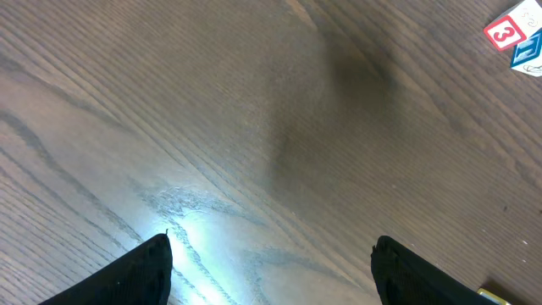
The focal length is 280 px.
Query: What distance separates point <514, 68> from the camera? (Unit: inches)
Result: 10.9 in.
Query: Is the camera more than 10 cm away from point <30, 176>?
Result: yes
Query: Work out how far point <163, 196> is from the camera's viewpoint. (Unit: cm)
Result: I'd estimate 24.9 cm.
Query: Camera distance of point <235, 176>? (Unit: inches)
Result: 10.0 in, roughly.
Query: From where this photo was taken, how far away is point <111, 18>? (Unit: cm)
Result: The depth is 25.5 cm.
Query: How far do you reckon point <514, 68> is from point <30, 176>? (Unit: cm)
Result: 47.5 cm
